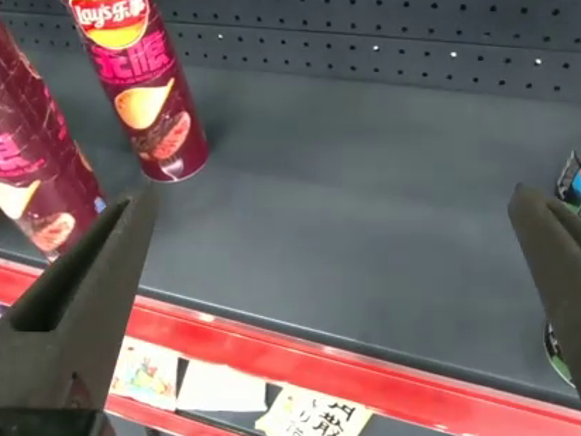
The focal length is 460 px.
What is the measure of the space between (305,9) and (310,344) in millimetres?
325

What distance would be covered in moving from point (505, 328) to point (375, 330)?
8.3 centimetres

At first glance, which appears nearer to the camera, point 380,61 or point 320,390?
point 320,390

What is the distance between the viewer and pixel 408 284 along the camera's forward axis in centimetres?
32.2

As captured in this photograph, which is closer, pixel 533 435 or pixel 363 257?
pixel 533 435

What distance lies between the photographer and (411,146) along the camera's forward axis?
417 millimetres

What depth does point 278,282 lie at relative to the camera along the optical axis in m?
0.333

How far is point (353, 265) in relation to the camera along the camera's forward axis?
0.336 metres

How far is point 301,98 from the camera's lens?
0.477 meters

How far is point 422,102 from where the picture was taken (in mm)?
458

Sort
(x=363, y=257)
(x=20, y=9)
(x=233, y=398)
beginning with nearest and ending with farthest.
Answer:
(x=363, y=257) → (x=20, y=9) → (x=233, y=398)

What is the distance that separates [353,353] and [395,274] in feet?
0.222

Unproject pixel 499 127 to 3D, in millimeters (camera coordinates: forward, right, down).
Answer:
(423, 194, -84)

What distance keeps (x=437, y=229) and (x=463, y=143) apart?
0.352 ft

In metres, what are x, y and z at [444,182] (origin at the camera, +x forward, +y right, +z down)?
(0.383, 0.128, -0.029)

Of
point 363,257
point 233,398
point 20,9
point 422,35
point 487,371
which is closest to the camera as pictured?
point 487,371

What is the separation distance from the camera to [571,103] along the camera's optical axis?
1.434 ft

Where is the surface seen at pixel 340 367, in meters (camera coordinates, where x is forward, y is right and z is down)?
(0.300, 0.032, 0.097)

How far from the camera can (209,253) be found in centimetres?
35.6

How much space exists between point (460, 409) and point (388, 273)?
0.321ft

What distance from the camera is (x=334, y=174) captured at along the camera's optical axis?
40.1cm

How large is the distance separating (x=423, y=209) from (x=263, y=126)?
0.586 feet

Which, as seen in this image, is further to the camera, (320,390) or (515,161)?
(515,161)
